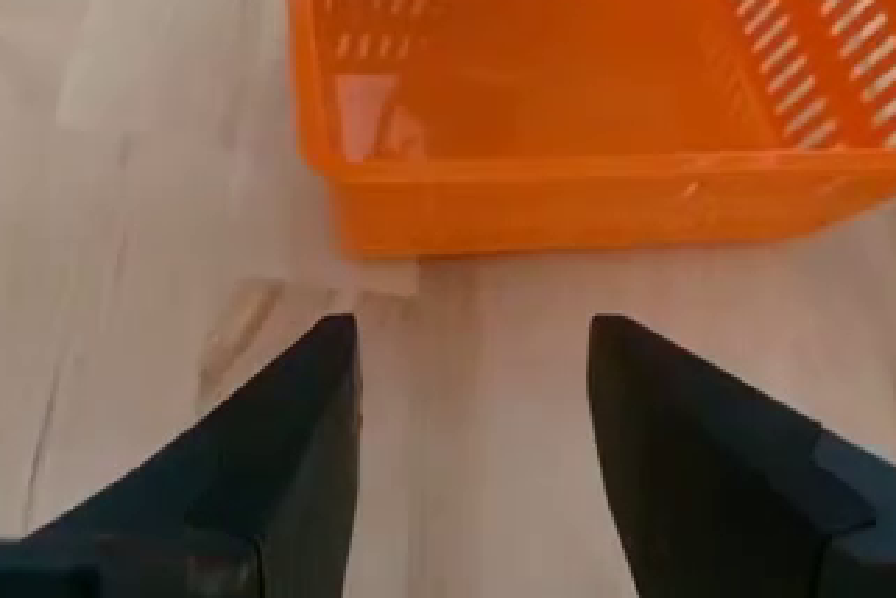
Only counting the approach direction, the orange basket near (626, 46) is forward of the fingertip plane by 16.8 cm.
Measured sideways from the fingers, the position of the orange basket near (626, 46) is 5.5 cm right.
